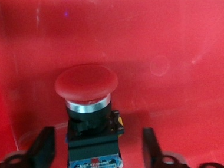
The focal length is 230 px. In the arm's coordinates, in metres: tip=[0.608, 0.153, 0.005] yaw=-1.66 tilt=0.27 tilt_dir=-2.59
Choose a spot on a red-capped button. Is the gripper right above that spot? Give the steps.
Red-capped button: pixel (89, 108)
Spot straight below the gripper: (98, 137)
Offset right in the image ≈ -0.005 m
Offset up in the image ≈ 0.038 m
Image right, in the arm's axes = (cos(yaw), sin(yaw)) = (cos(-1.66), sin(-1.66)) = (-0.089, -0.996)
Image up, in the arm's axes = (-sin(yaw), cos(yaw)) = (0.996, -0.089)
Move = offset right × image right + offset up × image up = -0.005 × (-0.089, -0.996) + 0.038 × (0.996, -0.089) = (0.038, 0.002) m
Goal = tip + move = (0.608, 0.153) + (0.038, 0.002) = (0.646, 0.155) m
Length of the move = √(0.038² + 0.002²) = 0.038 m
Lined up (within 0.02 m)? 0.038 ≥ 0.02, so no
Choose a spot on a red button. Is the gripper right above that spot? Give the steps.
Red button: pixel (93, 126)
Spot straight below the gripper: (98, 137)
Offset right in the image ≈ -0.004 m
Offset up in the image ≈ 0.024 m
Image right, in the arm's axes = (cos(yaw), sin(yaw)) = (cos(-1.66), sin(-1.66)) = (-0.089, -0.996)
Image up, in the arm's axes = (-sin(yaw), cos(yaw)) = (0.996, -0.089)
Move = offset right × image right + offset up × image up = -0.004 × (-0.089, -0.996) + 0.024 × (0.996, -0.089) = (0.024, 0.002) m
Goal = tip + move = (0.608, 0.153) + (0.024, 0.002) = (0.632, 0.155) m
Length of the move = √(0.024² + 0.002²) = 0.024 m
Lined up (within 0.02 m)? 0.024 ≥ 0.02, so no
